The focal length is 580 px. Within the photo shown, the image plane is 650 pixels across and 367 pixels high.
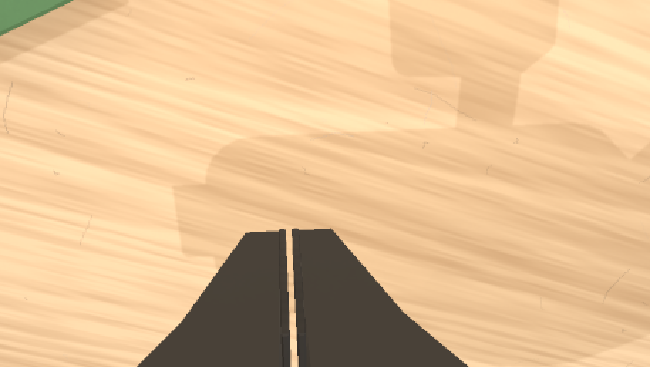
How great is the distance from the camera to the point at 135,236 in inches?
6.95

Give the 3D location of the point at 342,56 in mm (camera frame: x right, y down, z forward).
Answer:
(4, -34, 153)

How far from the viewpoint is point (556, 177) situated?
0.581 ft

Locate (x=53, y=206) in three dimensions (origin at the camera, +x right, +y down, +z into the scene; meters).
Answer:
(-0.082, 0.007, 0.169)

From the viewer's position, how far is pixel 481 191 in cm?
17.8

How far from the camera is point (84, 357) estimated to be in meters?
0.201

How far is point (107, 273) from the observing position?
183 mm

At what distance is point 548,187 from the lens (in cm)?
17.9

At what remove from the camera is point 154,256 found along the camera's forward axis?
0.181 m

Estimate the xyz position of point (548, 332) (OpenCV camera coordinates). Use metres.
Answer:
(0.078, 0.052, 0.210)

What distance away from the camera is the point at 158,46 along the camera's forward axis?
14.7cm

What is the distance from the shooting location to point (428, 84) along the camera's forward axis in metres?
0.159
